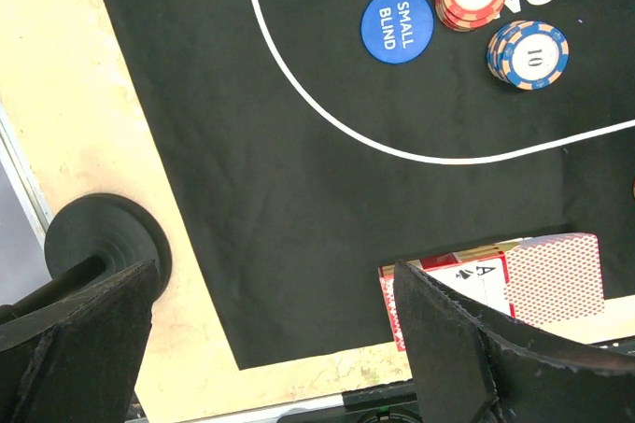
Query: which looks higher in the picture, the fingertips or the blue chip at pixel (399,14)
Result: The blue chip at pixel (399,14).
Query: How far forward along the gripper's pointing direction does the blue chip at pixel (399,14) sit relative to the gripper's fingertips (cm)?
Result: 19.3 centimeters.
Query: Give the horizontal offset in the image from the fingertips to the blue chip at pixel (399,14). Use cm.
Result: 7.8 centimeters to the right.
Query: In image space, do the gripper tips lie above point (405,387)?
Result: Yes.
